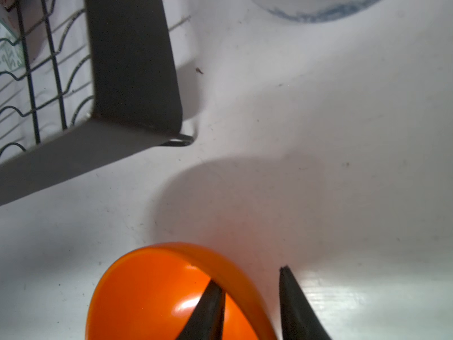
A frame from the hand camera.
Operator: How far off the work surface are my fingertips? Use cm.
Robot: 3.7cm.
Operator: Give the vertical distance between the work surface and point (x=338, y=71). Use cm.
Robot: 0.0cm.
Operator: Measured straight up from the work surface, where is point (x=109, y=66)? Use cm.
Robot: 6.7cm.
